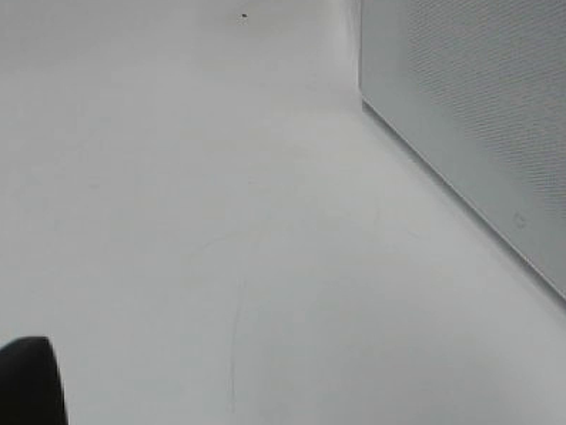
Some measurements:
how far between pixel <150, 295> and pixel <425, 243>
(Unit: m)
About 0.183 metres apart.
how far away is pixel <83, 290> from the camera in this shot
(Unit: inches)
Its depth is about 18.2 inches.
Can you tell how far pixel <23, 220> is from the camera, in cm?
50.7 centimetres or so.
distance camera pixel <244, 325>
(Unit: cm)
43.4 centimetres, roughly.
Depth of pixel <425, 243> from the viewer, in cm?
I'd say 46.6 centimetres.
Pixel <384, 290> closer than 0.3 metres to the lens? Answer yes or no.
No.
